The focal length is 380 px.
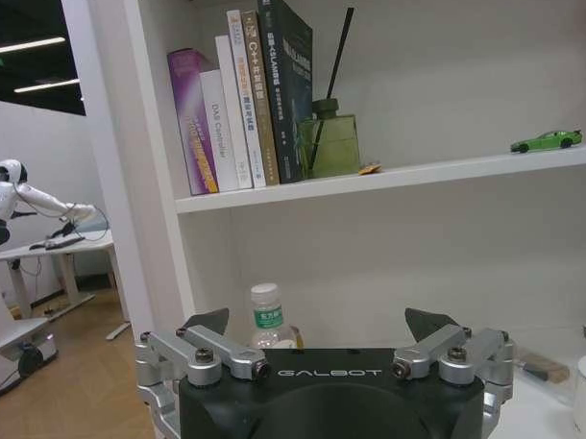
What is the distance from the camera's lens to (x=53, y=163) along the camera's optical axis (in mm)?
4399

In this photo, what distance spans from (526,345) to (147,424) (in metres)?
1.773

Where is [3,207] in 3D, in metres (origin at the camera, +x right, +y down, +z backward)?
(-1.928, -0.082, -2.525)

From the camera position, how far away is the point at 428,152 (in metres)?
0.686

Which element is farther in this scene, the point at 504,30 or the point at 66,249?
the point at 66,249

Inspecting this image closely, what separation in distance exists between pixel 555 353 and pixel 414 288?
25.2 centimetres

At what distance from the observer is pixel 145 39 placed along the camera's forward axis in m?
0.482

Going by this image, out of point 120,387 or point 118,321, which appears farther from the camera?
point 118,321

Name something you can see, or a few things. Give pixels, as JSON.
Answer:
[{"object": "green glass reed diffuser", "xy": [328, 143]}]

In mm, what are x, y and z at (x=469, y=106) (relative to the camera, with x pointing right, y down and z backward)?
(311, -200, -666)

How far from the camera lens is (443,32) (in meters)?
0.652

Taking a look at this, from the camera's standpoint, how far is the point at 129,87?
0.744 meters

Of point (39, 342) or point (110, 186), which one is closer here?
point (110, 186)

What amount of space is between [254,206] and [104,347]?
260.5 cm

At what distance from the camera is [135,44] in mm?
480

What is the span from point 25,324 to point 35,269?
1582 millimetres

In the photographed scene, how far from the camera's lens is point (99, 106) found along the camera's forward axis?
2.461ft

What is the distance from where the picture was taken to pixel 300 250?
29.20 inches
